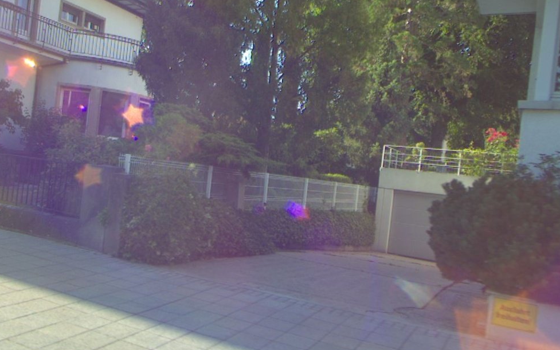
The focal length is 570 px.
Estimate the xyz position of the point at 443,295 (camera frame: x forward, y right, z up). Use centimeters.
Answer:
(804, 214, -155)

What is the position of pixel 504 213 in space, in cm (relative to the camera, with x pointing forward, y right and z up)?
(600, 216, -36)

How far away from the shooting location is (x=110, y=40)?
64.4 ft

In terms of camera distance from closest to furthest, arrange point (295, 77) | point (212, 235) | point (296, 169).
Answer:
point (212, 235) < point (295, 77) < point (296, 169)

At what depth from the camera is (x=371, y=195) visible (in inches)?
840

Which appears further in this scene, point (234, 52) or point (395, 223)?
point (395, 223)

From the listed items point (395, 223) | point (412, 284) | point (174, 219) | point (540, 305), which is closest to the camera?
point (540, 305)

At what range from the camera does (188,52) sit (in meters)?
13.3

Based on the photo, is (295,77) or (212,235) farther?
(295,77)

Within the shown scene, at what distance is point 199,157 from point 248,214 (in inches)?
56.0

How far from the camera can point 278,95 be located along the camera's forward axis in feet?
45.1

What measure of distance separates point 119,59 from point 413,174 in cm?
1274

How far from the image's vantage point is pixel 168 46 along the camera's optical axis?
12810 millimetres

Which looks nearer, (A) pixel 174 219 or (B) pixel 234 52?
(A) pixel 174 219

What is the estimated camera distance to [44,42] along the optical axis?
1947cm

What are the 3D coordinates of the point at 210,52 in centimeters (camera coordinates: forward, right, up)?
(1335, -169, 281)

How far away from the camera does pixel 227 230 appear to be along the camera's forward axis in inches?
339

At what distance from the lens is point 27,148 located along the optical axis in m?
17.8

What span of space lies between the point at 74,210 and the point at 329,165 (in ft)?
52.2

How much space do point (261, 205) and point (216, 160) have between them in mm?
2538

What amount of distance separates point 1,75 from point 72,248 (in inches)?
516

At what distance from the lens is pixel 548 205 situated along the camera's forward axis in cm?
574

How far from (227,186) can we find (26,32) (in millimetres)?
12703
